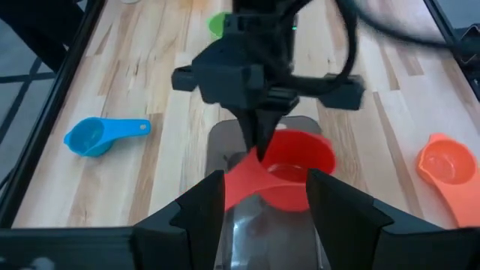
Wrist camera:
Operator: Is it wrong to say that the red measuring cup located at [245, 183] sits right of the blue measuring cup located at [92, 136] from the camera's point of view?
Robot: no
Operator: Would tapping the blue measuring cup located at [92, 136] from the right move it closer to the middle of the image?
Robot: no
